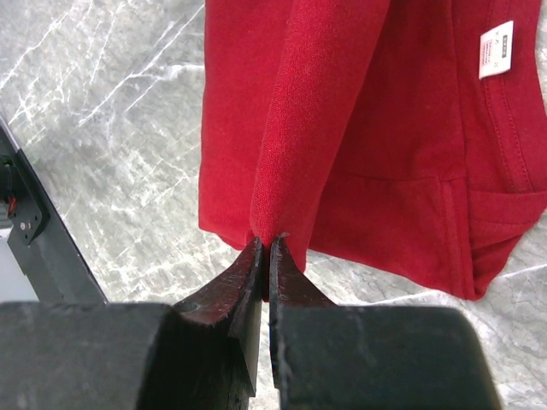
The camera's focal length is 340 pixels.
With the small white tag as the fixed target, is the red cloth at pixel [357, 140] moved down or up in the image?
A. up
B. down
A

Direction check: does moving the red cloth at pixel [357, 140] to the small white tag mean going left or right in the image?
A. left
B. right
B

